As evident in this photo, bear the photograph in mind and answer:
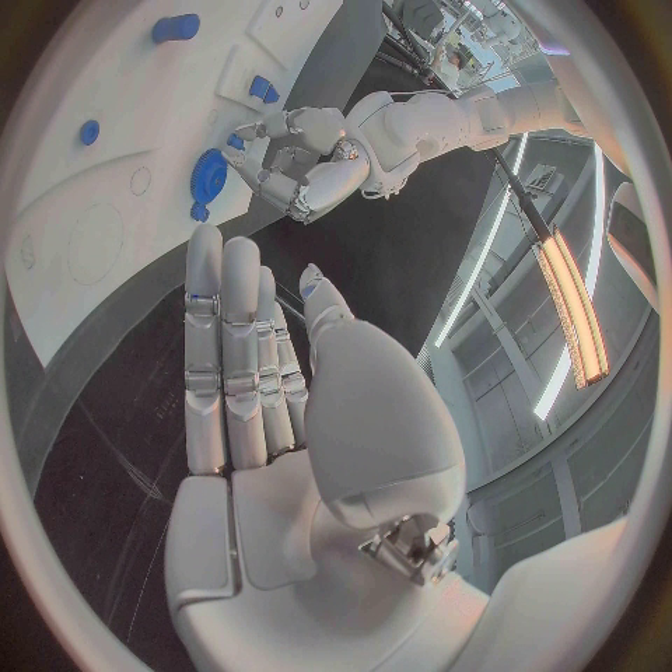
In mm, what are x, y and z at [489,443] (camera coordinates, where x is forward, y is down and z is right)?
(1510, 948, 1761)

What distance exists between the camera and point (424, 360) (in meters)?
1.78

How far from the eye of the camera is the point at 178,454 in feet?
1.61

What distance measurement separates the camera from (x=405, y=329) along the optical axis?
110.2 centimetres

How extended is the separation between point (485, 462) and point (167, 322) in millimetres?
2638

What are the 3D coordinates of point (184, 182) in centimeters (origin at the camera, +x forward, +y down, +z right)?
(15.6, -14.5, -17.1)

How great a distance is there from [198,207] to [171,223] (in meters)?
0.04

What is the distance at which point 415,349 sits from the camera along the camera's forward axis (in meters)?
1.15

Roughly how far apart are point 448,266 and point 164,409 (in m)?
1.45

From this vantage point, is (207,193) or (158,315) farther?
(158,315)

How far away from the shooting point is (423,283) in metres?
0.98

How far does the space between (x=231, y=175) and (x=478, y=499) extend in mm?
1956

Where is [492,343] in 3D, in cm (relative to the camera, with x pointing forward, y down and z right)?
(196.2, 8.7, 216.2)

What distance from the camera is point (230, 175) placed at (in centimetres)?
23.4

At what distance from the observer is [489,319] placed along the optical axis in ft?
6.19

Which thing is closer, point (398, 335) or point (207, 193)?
point (207, 193)

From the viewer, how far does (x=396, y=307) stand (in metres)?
1.04

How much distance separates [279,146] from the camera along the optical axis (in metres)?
0.31

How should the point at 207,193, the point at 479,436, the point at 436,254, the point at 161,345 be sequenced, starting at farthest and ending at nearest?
1. the point at 479,436
2. the point at 436,254
3. the point at 161,345
4. the point at 207,193

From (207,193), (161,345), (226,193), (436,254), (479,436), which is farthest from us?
(479,436)

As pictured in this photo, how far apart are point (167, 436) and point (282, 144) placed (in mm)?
793

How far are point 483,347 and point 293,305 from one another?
2.55 metres

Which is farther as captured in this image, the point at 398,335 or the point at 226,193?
the point at 398,335
